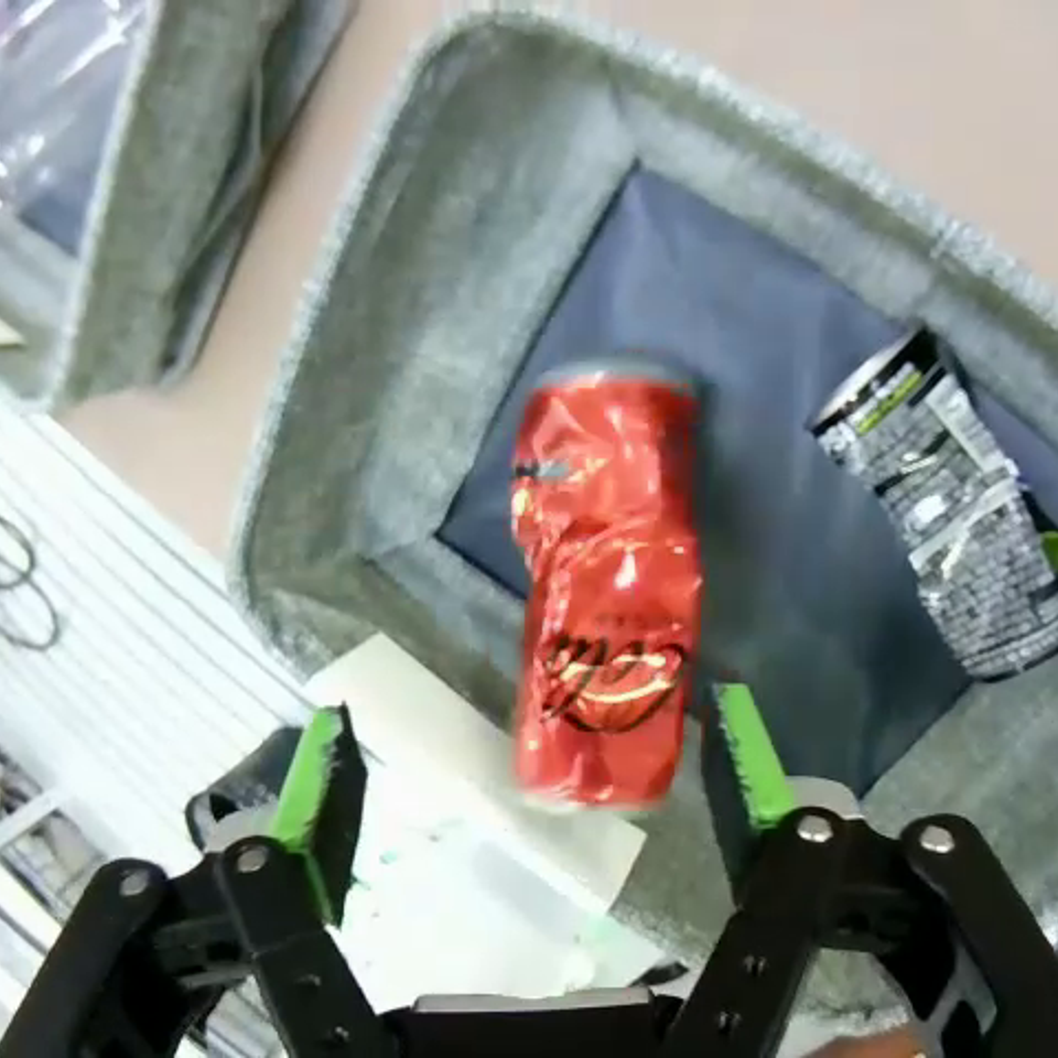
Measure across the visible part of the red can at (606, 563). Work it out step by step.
Physical span ≈ 12.6 cm
Endpoints: (605, 371), (609, 807)
Span in pixels = sqrt((609 - 605)^2 + (807 - 371)^2) = 436 px
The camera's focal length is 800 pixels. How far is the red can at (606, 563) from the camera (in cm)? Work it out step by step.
Depth = focal length * physical span / span in pixels = 800 * 12.6 / 436 = 23.1 cm
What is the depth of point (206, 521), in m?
0.37
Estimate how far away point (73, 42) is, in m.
0.32
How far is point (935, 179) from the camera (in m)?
0.22
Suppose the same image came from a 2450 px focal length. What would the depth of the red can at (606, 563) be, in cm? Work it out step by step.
Depth = focal length * physical span / span in pixels = 2450 * 12.6 / 436 = 70.8 cm
